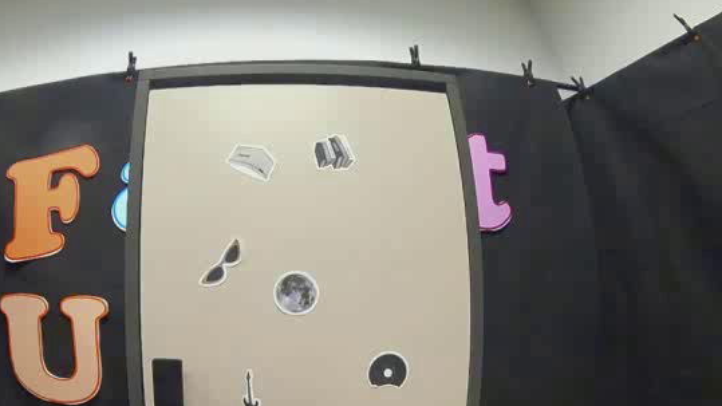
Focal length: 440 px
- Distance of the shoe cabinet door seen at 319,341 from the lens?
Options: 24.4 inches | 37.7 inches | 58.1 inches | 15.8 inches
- 15.8 inches
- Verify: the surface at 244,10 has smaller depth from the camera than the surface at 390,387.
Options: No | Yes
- No
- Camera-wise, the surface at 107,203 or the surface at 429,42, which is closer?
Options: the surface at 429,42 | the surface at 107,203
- the surface at 107,203
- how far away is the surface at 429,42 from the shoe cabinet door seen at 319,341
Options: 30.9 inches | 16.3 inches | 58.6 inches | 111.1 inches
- 58.6 inches
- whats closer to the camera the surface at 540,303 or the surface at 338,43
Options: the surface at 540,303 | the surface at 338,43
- the surface at 540,303
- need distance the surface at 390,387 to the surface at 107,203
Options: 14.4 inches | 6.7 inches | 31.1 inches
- 31.1 inches
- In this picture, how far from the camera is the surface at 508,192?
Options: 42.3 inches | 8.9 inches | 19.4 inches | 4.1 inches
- 42.3 inches
